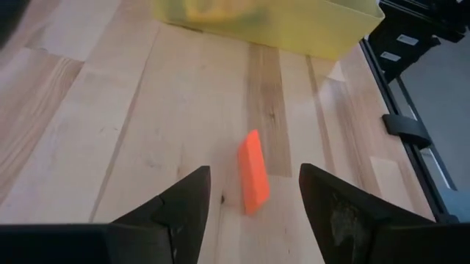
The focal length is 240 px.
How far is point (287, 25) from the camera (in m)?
0.255
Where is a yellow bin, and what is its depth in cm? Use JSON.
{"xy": [294, 26], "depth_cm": 25.7}
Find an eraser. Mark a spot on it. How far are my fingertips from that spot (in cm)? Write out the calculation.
Where the fingertips would meet: at (258, 176), depth ~ 11.0 cm
Eraser: at (252, 172), depth ~ 17.2 cm
Ahead = object depth - fingertip depth = 17.2 - 11.0 = 6.2 cm
Right of the fingertips ~ 0.2 cm
Down from the fingertips ~ 0.8 cm
Distance = sqrt(ahead**2 + right**2 + down**2) = sqrt(6.2**2 + 0.2**2 + 0.8**2) = 6.3 cm
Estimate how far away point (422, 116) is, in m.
1.757
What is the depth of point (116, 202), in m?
0.144
